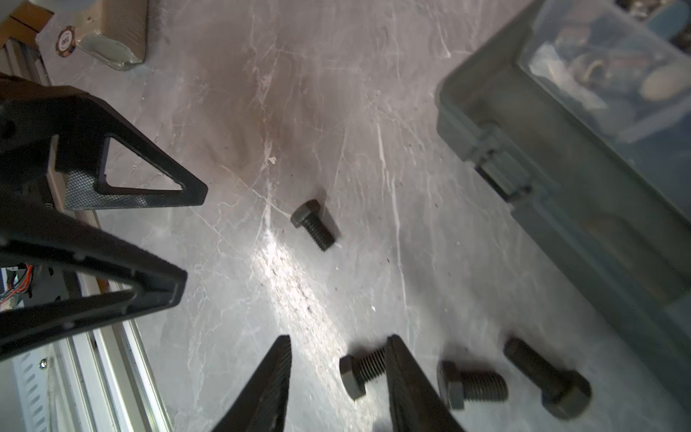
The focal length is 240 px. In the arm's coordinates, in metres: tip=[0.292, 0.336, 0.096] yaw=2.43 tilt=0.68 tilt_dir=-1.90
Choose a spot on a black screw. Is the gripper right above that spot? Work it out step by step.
Black screw: pixel (567, 393)
Going straight down, the gripper lands at: (368, 303)
Offset right in the picture ~ 0.101 m
Offset up in the picture ~ -0.031 m
Picture right, in the arm's axes = (cos(yaw), sin(yaw)) = (cos(2.43), sin(2.43)) = (-0.757, 0.653)
Picture up, in the arm's axes = (-sin(yaw), cos(yaw)) = (-0.653, -0.757)
Move = offset right * picture right + offset up * picture up = 0.101 * (-0.757, 0.653) + (-0.031) * (-0.653, -0.757) = (-0.056, 0.089) m
Goal = tip + move = (0.292, 0.336) + (-0.056, 0.089) = (0.236, 0.425) m
Distance to move = sqrt((-0.056)**2 + 0.089**2) = 0.105 m
Lined up (within 0.02 m)? 0.105 >= 0.02, so no
